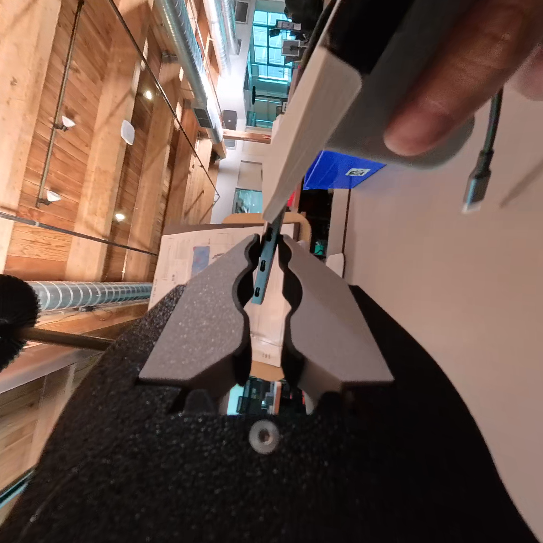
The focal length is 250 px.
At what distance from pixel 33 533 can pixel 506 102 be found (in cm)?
29.1

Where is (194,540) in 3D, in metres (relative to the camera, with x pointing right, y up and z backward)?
(-0.012, -0.041, -0.039)

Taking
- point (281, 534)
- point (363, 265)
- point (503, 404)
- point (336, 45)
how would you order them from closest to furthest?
point (281, 534)
point (336, 45)
point (503, 404)
point (363, 265)

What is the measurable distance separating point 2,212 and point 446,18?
2.933 metres

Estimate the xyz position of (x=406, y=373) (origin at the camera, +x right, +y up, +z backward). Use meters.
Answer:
(0.035, -0.026, -0.068)

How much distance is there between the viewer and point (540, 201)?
0.146 meters

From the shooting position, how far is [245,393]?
2.950m

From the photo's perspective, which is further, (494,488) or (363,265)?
(363,265)

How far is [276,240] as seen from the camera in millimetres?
132

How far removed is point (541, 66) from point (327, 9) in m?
0.179

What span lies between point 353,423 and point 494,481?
0.027 metres

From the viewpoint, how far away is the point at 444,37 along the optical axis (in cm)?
6.9

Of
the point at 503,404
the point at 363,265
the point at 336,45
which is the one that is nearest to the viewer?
the point at 336,45

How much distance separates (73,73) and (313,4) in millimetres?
2832

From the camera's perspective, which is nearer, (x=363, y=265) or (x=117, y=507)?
(x=117, y=507)

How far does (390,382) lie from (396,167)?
34.8 cm

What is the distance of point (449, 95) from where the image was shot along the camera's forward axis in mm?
70

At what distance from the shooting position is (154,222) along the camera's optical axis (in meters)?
4.478

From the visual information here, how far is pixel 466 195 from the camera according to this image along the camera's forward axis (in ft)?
0.628

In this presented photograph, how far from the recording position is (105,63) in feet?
10.617

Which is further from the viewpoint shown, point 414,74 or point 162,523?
point 414,74

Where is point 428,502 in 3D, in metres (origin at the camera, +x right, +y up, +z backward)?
(0.026, -0.038, -0.044)

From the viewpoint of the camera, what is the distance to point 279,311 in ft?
1.629
